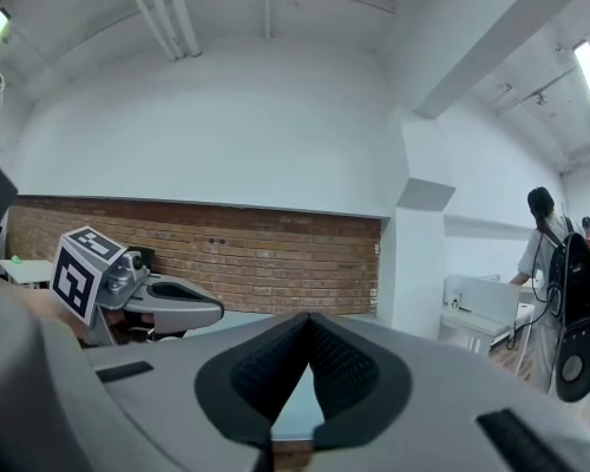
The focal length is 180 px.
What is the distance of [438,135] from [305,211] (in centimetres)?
104.7

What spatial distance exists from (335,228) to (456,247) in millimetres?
1112

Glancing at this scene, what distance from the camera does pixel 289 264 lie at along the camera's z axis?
1114 mm

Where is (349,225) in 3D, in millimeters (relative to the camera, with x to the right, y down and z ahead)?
(365, -65, 1146)

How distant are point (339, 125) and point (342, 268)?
957 mm

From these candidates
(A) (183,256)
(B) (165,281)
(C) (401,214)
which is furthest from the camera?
(A) (183,256)

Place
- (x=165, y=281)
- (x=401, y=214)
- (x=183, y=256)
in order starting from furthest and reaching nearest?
(x=183, y=256) > (x=401, y=214) > (x=165, y=281)

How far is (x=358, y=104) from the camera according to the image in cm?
105.0

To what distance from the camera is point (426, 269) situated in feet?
3.135

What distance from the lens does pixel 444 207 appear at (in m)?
0.957

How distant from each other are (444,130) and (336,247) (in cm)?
113.3

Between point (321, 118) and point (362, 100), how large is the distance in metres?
0.398

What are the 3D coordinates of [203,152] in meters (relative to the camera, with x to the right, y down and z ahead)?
(-0.577, -0.506, 0.982)

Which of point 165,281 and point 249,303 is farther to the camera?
point 249,303

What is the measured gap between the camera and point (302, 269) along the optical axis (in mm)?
1116

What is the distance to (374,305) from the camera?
3.686 feet

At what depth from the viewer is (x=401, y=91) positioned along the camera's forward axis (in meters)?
0.919

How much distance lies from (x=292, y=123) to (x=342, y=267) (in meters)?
0.996

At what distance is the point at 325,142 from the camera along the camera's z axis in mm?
1022

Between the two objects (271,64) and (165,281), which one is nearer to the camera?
(165,281)

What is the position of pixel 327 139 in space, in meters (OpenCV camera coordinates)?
(0.201, -0.613, 1.024)

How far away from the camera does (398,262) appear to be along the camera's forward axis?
3.142ft

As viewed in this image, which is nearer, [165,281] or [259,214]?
[165,281]
